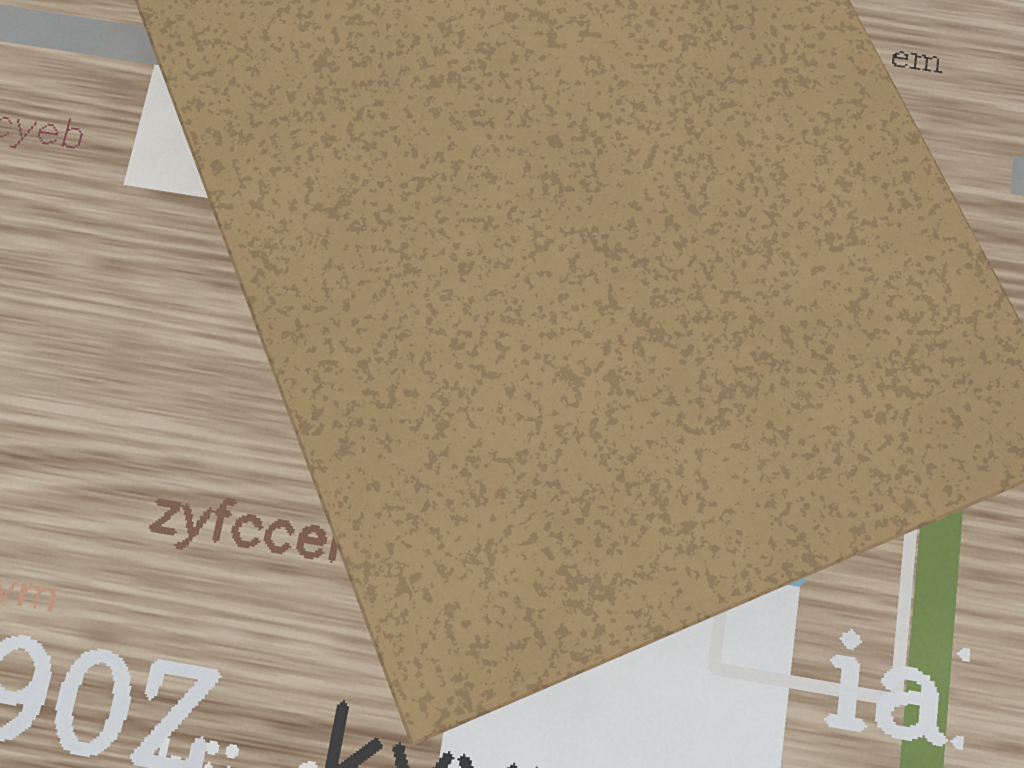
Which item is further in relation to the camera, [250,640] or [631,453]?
[250,640]

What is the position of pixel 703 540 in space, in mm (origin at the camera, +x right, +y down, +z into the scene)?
(38, 31, 189)

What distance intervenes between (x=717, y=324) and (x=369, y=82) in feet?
0.300

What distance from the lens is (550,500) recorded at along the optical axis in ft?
0.627

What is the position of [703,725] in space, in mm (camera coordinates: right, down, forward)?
(42, 74, 209)

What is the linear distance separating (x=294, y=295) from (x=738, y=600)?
0.109m

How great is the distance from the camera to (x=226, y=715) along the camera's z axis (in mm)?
210

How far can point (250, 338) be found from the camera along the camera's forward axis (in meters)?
0.226

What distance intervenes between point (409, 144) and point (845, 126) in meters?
0.094

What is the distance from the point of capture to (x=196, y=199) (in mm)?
233

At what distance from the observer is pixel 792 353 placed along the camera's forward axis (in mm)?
197

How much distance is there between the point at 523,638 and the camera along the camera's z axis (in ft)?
0.610

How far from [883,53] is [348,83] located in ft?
0.434

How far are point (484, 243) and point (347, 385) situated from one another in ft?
0.135

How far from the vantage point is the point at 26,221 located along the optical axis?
23.2 centimetres

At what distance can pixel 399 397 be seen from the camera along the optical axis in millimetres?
195

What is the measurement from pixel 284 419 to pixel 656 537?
0.090 metres

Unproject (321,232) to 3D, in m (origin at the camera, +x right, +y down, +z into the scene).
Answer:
(-0.040, -0.032, 0.202)

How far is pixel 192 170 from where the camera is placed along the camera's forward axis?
0.234 m
